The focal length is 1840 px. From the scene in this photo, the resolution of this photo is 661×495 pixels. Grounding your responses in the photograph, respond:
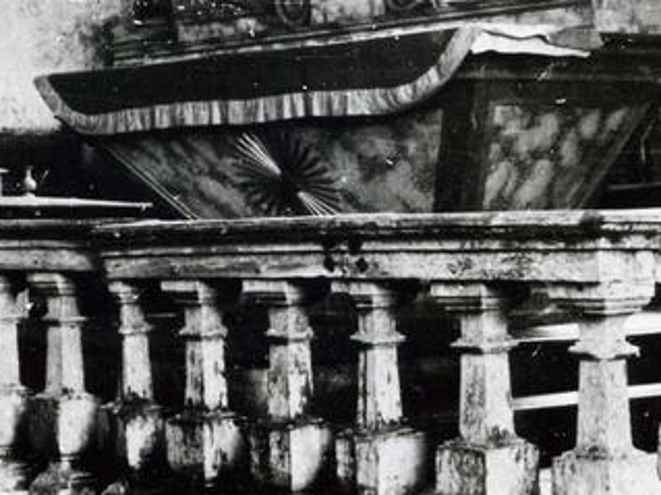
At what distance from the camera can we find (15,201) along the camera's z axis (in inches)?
339

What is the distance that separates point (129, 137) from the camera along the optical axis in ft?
28.9

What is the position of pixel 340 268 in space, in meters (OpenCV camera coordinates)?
(0.02, 0.05, 4.24)

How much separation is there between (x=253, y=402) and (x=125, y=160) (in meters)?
3.50

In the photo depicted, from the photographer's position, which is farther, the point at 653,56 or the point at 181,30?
the point at 181,30

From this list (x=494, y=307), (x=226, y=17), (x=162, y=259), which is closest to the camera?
(x=494, y=307)

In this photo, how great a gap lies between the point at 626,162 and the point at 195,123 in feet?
8.95

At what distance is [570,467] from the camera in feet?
12.6

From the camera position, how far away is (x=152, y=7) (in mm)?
12680

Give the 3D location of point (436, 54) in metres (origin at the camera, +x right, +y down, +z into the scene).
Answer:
(0.41, -0.75, 7.21)

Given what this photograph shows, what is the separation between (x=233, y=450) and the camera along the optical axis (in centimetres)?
475

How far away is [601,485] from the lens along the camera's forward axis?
3.80 meters

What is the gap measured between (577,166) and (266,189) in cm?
137

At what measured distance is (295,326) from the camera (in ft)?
14.7

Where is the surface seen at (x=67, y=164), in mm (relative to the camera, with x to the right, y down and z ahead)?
(-1755, -554, 12230)

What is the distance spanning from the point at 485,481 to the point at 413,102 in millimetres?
3589

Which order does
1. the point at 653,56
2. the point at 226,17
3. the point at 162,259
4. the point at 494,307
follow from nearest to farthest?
1. the point at 494,307
2. the point at 162,259
3. the point at 653,56
4. the point at 226,17

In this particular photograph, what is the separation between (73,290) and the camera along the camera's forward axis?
5313mm

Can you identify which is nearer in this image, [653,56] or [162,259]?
[162,259]

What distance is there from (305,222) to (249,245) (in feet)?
0.76

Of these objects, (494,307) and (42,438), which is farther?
(42,438)

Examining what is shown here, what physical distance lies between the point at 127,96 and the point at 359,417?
4.73 m

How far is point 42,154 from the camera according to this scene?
12.1 m
